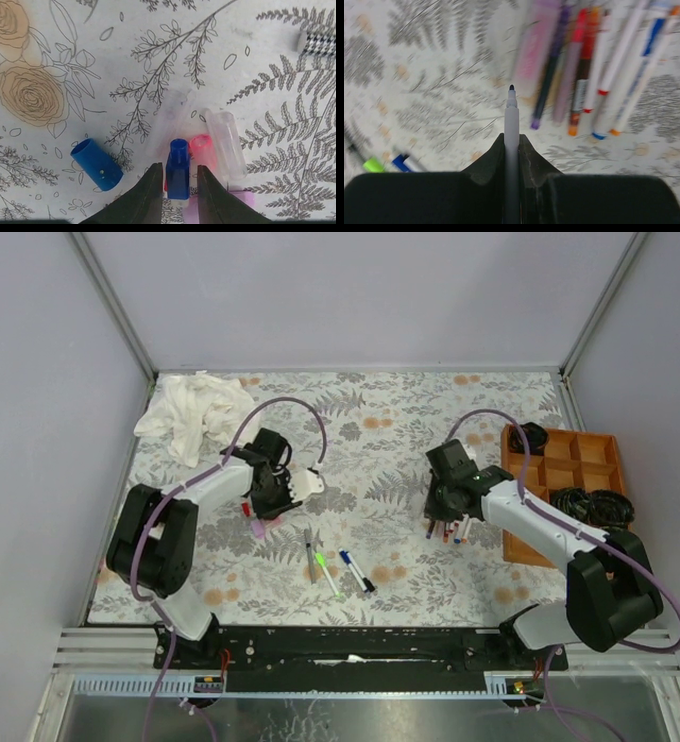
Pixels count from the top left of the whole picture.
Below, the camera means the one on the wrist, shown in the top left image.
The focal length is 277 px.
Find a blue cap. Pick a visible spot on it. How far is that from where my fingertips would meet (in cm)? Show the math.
Where the fingertips would meet: pixel (181, 169), depth ≈ 14.9 cm
Blue cap: pixel (177, 160), depth ≈ 14.3 cm
Forward = object depth - fingertip depth = 14.3 - 14.9 = -0.6 cm
Right of the fingertips ≈ -0.2 cm
Down from the fingertips ≈ -0.5 cm
Straight-line distance = √(forward² + right² + down²) = √((-0.6)² + (-0.2)² + (-0.5)²) = 0.8 cm
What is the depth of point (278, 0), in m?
0.114
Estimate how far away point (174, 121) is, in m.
0.147
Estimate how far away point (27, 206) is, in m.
0.206
